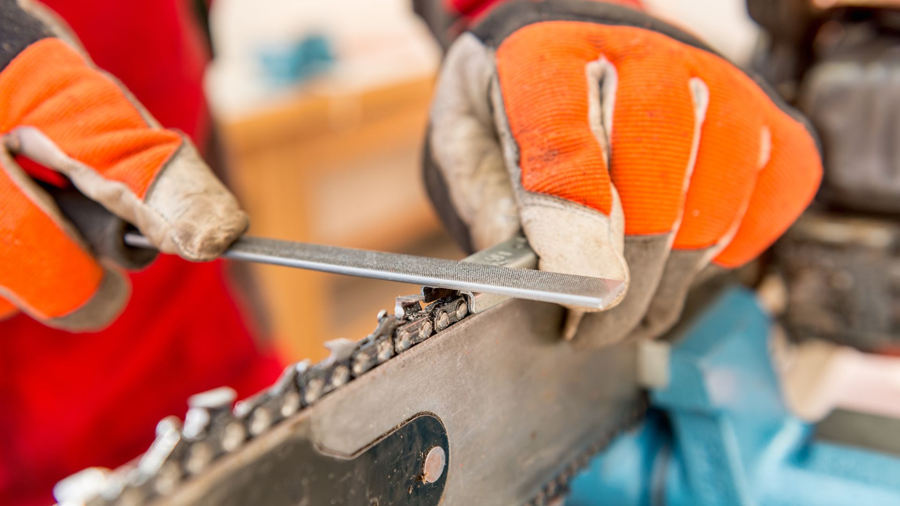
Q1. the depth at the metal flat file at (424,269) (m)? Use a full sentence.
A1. In this image, the depth of the metal flat file at (424,269) is roughly 0.251 metres.

